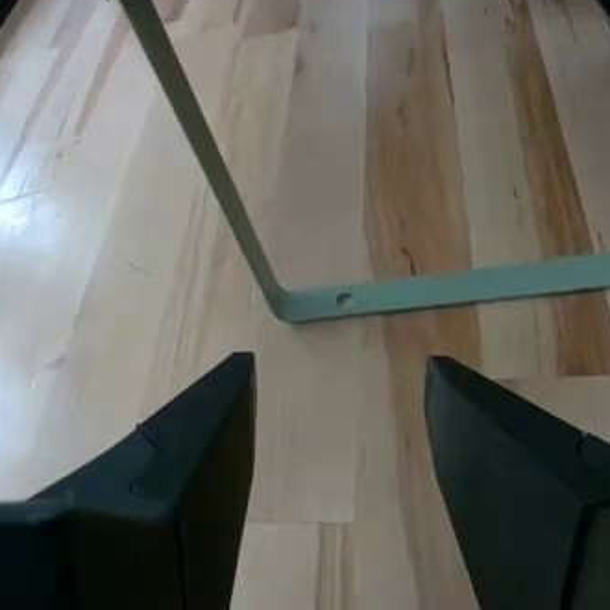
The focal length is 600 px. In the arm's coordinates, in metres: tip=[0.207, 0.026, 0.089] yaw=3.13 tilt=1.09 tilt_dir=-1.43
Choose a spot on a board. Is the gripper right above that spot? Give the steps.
Board: pixel (442, 292)
Where the gripper would land: (426, 556)
Error right in the picture ≈ 0.021 m
Error up in the picture ≈ 0.094 m
Picture right, in the arm's axes = (cos(yaw), sin(yaw)) = (cos(3.13), sin(3.13)) = (-1.000, 0.012)
Picture up, in the arm's axes = (-sin(yaw), cos(yaw)) = (-0.012, -1.000)
Move = error right × picture right + error up × picture up = 0.021 × (-1.000, 0.012) + 0.094 × (-0.012, -1.000) = (-0.022, -0.094) m
Goal = tip + move = (0.207, 0.026) + (-0.022, -0.094) = (0.185, -0.068) m
Length of the move = √((-0.022)² + (-0.094)²) = 0.097 m
Lined up (within 0.02 m)? 0.097 ≥ 0.02, so no
